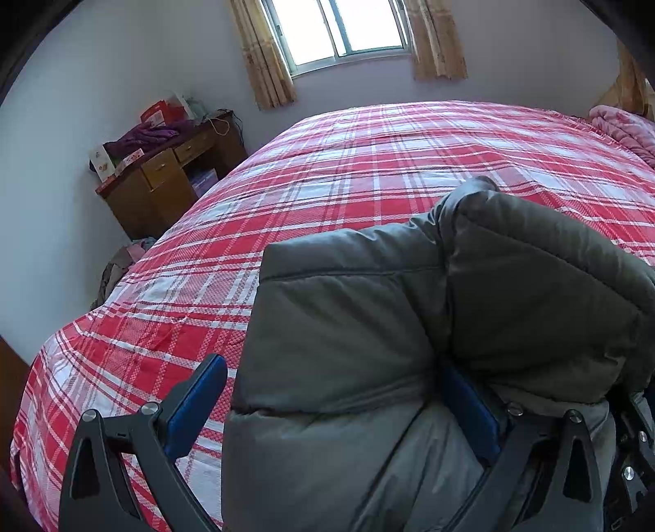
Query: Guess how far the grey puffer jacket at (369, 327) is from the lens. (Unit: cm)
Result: ~9.2 centimetres
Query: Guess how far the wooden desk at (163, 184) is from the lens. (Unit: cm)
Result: ~112.1 centimetres
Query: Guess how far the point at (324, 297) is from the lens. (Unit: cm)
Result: ~9.5 centimetres
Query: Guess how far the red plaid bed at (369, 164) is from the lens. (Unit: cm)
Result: ~34.2 centimetres
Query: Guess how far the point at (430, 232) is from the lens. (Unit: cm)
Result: ~9.4 centimetres
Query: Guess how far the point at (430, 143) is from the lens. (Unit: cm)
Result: ~36.9 centimetres
